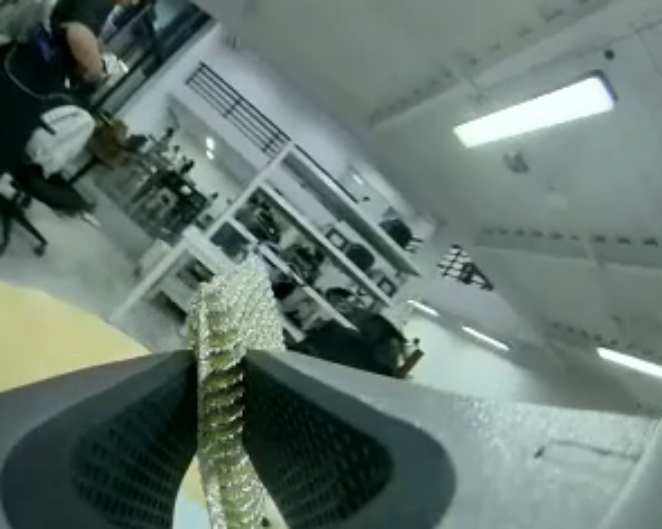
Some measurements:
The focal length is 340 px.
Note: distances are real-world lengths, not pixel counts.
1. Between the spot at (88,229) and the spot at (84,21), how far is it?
Approx. 226 cm.
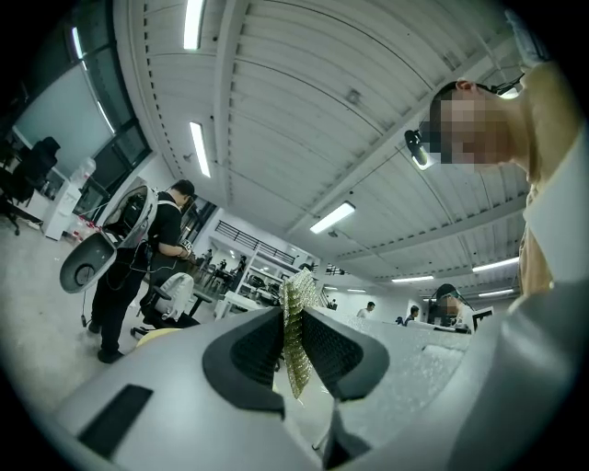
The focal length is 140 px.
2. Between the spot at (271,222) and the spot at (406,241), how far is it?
Approx. 351 cm.
